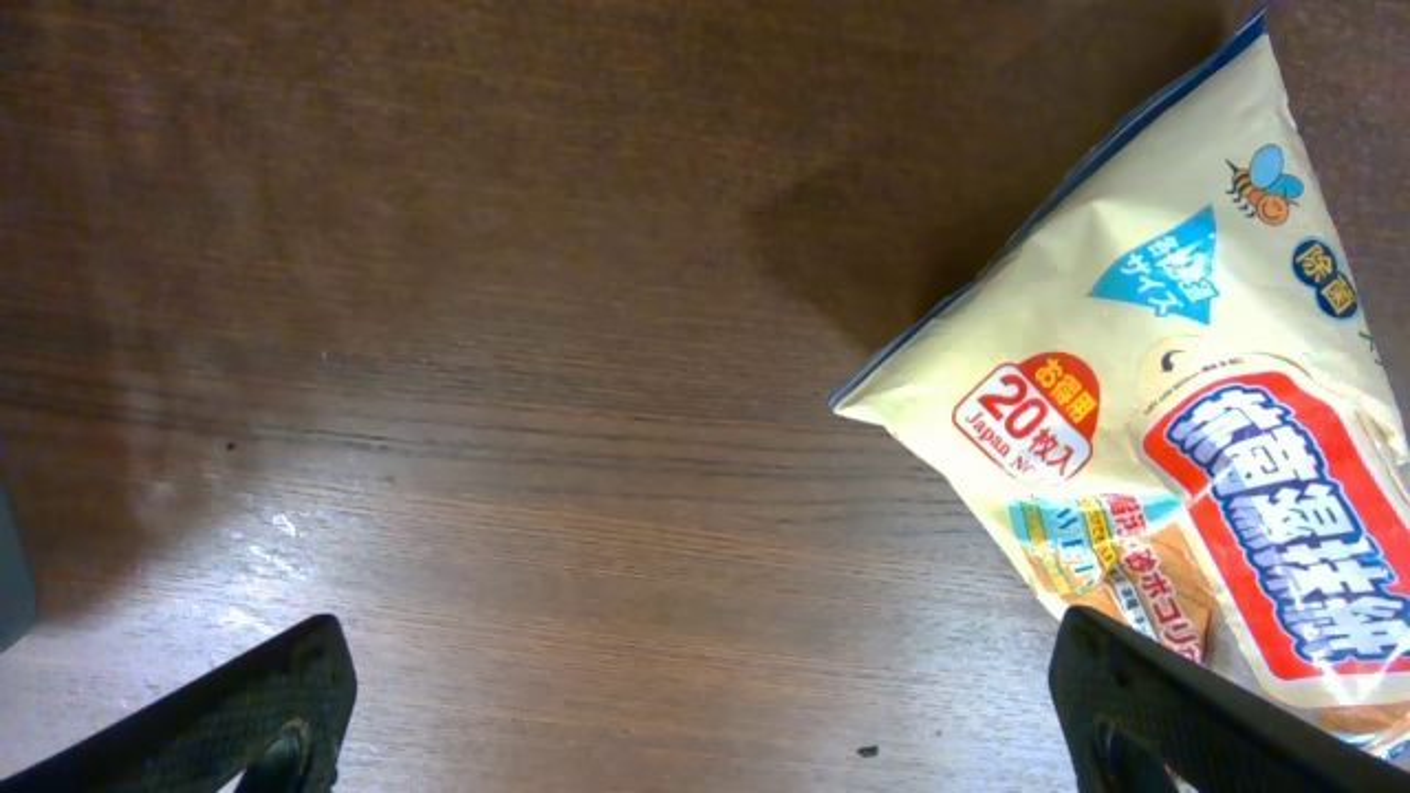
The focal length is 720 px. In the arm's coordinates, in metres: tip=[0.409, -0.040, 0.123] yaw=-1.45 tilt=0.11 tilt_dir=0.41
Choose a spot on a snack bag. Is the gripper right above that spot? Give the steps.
Snack bag: at (1137, 393)
Going straight down, the gripper lands at: (719, 360)
Error right in the picture: about 0.102 m
Error up in the picture: about 0.008 m (measured parallel to the ground, though from here the point appears below the landing spot)
Picture right, in the arm's axes = (cos(yaw), sin(yaw)) = (cos(-1.45), sin(-1.45)) = (0.121, -0.993)
Picture up, in the arm's axes = (-sin(yaw), cos(yaw)) = (0.993, 0.121)
Move = error right * picture right + error up * picture up = 0.102 * (0.121, -0.993) + 0.008 * (0.993, 0.121) = (0.020, -0.100) m
New position = tip + move = (0.409, -0.040) + (0.020, -0.100) = (0.429, -0.140) m
Distance to move = sqrt(0.020^2 + (-0.100)^2) = 0.102 m
Lined up (within 0.02 m)? 0.102 >= 0.02, so no
